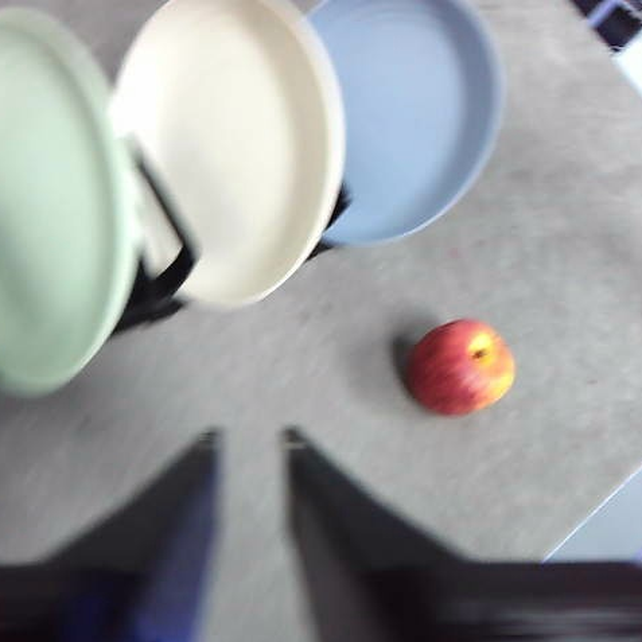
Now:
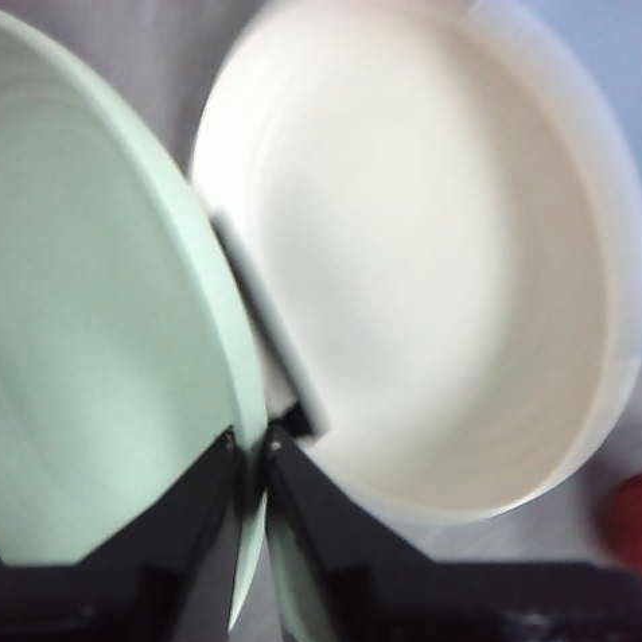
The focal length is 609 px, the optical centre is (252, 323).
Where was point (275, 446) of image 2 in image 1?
on the gripper
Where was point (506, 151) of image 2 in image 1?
[281, 64]
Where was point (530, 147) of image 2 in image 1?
[289, 55]
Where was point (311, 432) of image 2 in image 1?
[191, 261]
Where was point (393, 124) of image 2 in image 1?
[228, 69]
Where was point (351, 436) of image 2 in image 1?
[219, 279]
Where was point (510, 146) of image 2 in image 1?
[282, 59]
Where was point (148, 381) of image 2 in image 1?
[88, 136]
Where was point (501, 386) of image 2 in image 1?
[295, 199]
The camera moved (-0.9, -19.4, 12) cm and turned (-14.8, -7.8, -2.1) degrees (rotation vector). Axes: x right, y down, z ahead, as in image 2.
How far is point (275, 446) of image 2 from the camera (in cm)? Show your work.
Match in image 1: it moves with the camera, so can't triangulate
Estimated depth: about 11.7 cm
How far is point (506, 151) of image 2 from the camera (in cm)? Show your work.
Match in image 1: (281, 64)
Lens distortion: small
Without the rotation = (281, 64) rotated by (14.8, 7.8, 2.1) degrees = (392, -155)
Disparity in y = -155 - 151 = -306 px
Pixels from centre = -155 - 323 = -478 px
Depth = (focal length * move down - pixels from centre * move ahead) / disparity = (609 * (-19.4) - (-478) * 12) / (-306) = (-11814.6 - (-5736)) / (-306) = -6078.6 / (-306) = 19.9 cm
